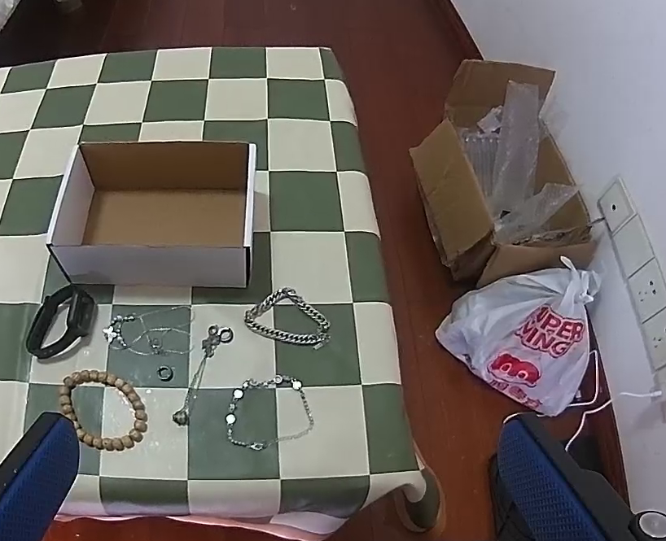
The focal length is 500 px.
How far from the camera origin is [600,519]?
7.0 centimetres

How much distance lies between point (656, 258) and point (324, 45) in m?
1.077

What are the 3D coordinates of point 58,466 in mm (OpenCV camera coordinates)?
(-57, 42, 88)

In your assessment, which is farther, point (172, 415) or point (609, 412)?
point (609, 412)

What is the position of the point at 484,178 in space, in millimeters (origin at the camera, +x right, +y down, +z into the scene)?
(333, -199, 1051)

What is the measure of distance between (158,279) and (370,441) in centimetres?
24.1

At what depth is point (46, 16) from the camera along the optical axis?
132.5cm

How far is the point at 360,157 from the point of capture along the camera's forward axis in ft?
1.877

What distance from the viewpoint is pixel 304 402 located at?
1.386 feet

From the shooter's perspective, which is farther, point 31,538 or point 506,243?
point 506,243

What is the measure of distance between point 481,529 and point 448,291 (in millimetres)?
481

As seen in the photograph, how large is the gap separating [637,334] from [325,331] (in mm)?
660

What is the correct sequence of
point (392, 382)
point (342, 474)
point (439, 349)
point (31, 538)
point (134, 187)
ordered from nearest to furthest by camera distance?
point (31, 538), point (342, 474), point (392, 382), point (134, 187), point (439, 349)

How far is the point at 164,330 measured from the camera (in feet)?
1.428

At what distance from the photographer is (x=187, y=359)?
42.6 centimetres

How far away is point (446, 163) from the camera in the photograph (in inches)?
38.38

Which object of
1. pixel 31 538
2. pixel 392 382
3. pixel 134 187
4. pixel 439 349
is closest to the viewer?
pixel 31 538

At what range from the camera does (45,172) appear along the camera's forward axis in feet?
1.636

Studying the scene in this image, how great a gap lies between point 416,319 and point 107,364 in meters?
0.679

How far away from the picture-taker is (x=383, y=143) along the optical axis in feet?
3.962

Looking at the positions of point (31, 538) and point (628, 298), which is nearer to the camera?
point (31, 538)

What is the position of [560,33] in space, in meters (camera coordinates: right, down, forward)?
(0.517, -0.523, 0.949)

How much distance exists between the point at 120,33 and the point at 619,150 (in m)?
1.371
